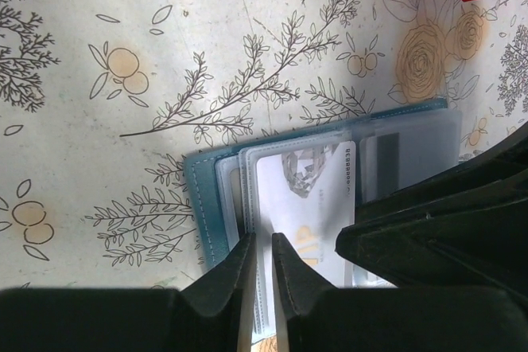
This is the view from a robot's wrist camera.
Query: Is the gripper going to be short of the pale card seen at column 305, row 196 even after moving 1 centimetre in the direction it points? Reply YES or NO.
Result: YES.
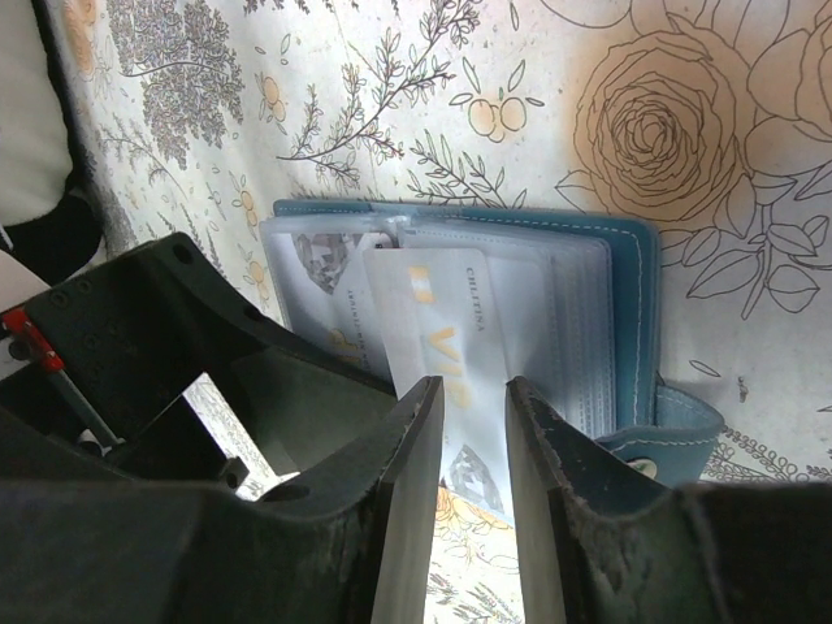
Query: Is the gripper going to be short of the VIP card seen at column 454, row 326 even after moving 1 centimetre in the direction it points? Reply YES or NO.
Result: YES.
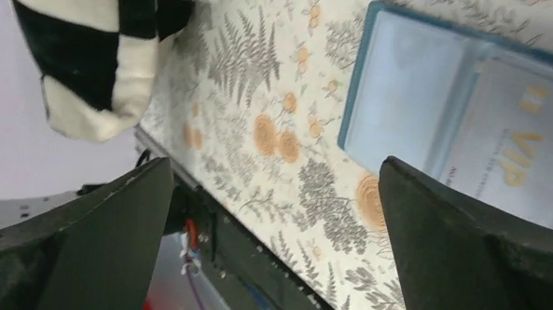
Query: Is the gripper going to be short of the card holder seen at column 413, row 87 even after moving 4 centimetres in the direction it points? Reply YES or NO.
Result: YES.
